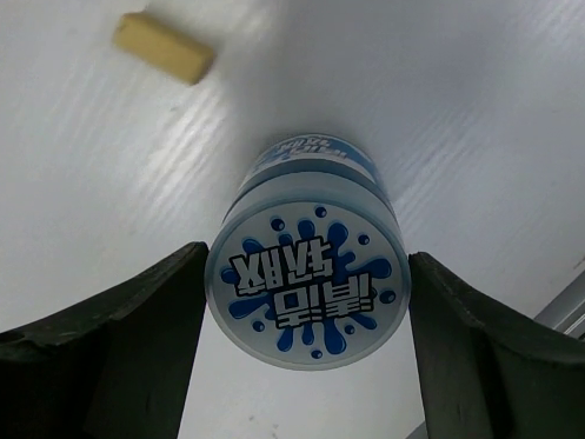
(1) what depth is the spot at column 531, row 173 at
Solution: ~8.2 inches
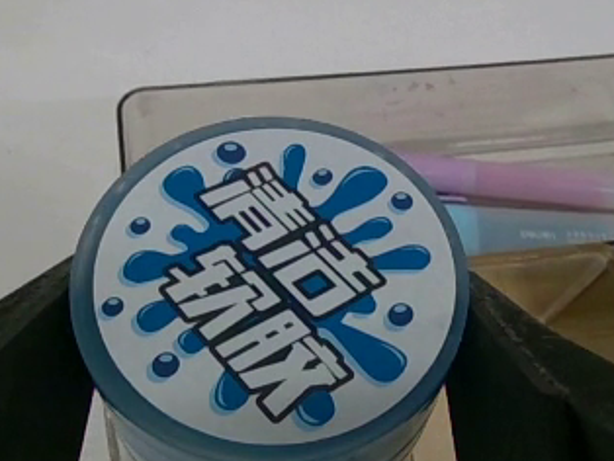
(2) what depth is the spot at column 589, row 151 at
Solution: ~13.3 inches
